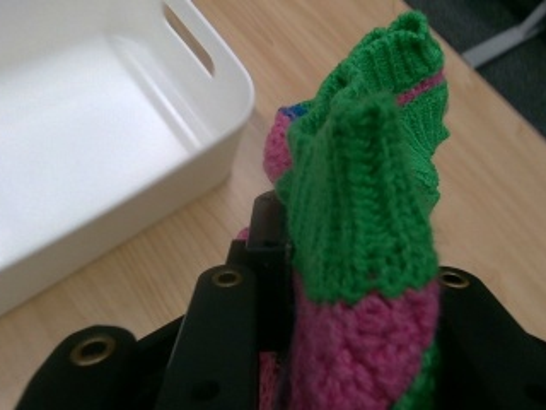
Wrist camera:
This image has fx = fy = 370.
The z-distance from the camera to the spot at pixel x=23, y=140 is 0.295 metres.
The spot at pixel x=258, y=45 is more remote from the camera than the spot at pixel x=248, y=328 by 0.315 metres.
The picture puts the spot at pixel x=205, y=251 at a depth of 0.288 metres.
